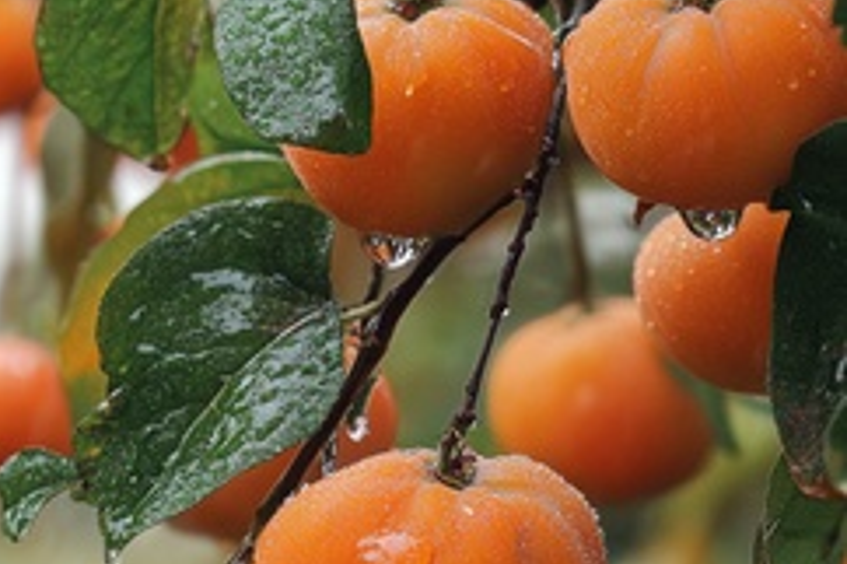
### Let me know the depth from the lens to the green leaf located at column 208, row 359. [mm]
830 mm

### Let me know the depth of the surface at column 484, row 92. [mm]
793 mm

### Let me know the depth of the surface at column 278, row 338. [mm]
829 mm

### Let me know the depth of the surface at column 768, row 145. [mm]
774 mm

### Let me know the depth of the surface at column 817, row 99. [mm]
774 mm

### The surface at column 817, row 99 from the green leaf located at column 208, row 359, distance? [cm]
13.6 cm

